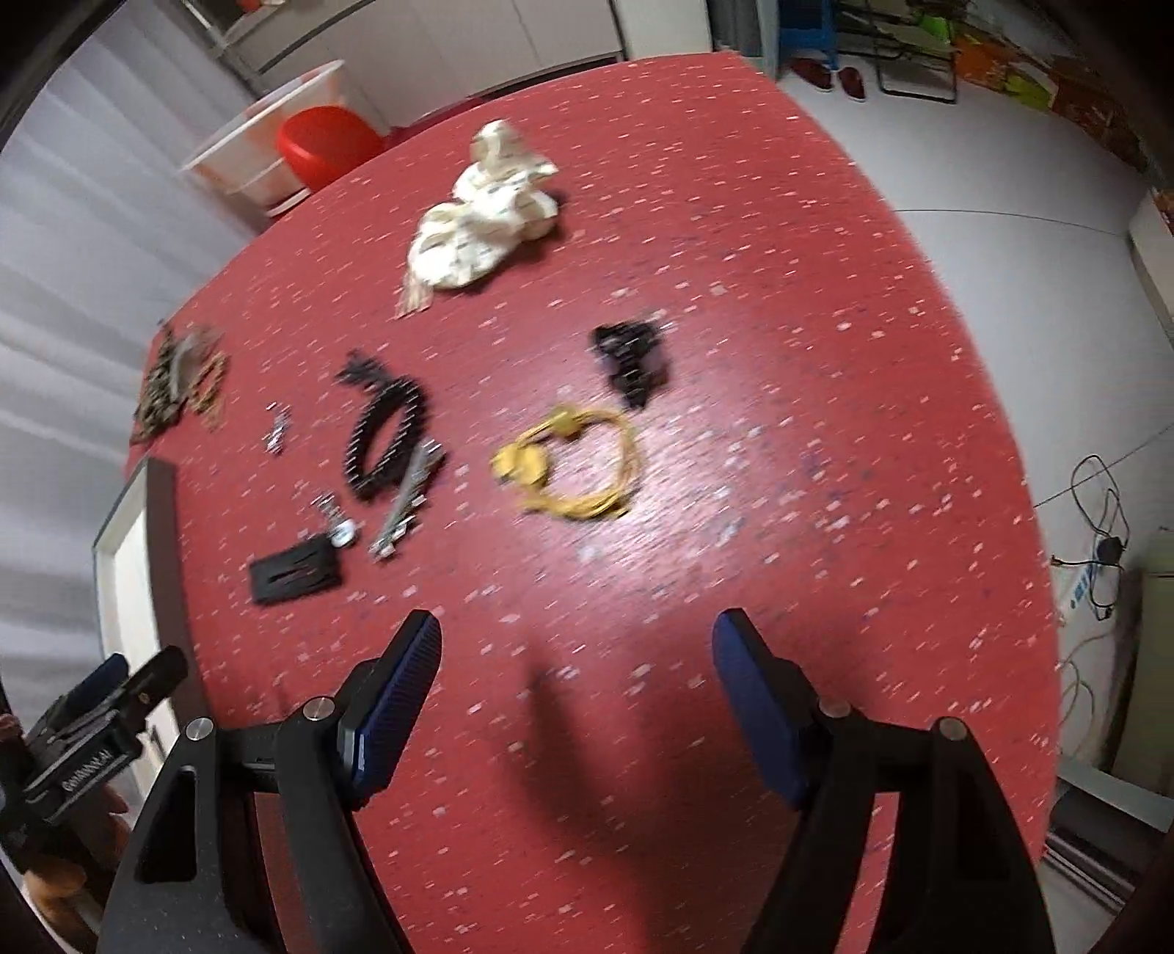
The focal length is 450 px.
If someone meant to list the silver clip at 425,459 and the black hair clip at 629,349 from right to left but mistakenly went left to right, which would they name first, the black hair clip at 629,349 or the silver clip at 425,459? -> The silver clip
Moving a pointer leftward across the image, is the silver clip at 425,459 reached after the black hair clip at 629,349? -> Yes
